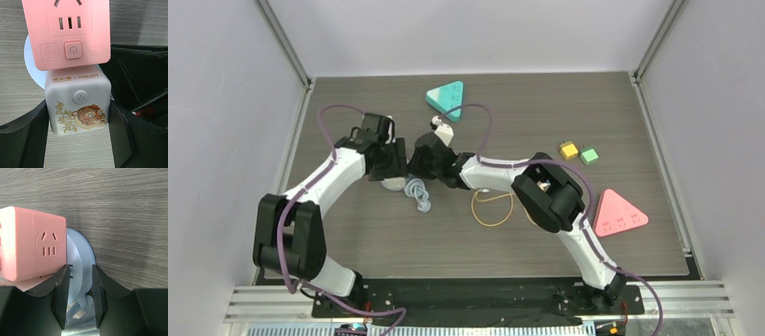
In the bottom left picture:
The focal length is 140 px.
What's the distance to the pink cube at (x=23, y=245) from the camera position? Estimated at 10.7 centimeters.
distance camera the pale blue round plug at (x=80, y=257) Its depth is about 14.5 centimeters.
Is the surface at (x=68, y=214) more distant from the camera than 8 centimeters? yes
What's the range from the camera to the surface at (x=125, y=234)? Estimated at 13.8 centimeters.
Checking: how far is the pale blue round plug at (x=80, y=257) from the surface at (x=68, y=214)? I get 6.6 centimeters.
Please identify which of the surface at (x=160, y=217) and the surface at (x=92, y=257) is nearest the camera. That would be the surface at (x=160, y=217).
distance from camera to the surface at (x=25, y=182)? Maybe 22.6 centimeters.
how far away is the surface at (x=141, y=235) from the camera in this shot Its depth is about 12.9 centimeters.
